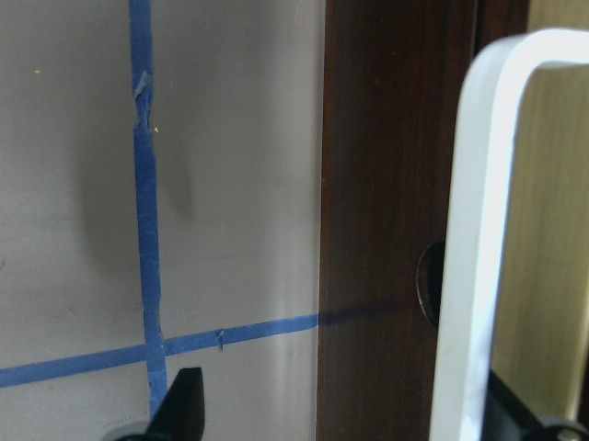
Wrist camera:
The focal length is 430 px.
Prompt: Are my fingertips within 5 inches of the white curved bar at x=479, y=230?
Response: Yes

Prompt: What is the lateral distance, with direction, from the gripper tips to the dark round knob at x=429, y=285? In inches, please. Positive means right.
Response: 1.6

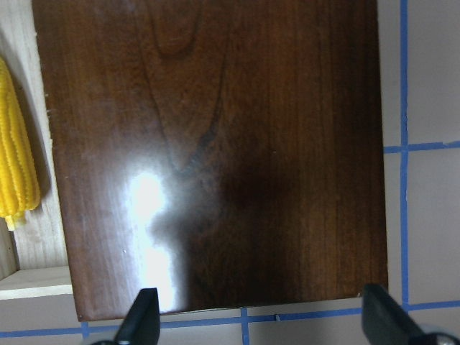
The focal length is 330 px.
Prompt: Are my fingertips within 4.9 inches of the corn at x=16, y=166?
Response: No

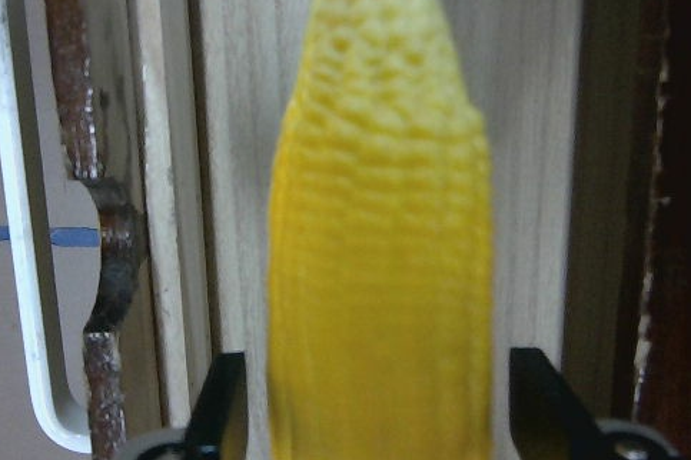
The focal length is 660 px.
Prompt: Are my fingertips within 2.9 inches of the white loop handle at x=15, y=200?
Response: No

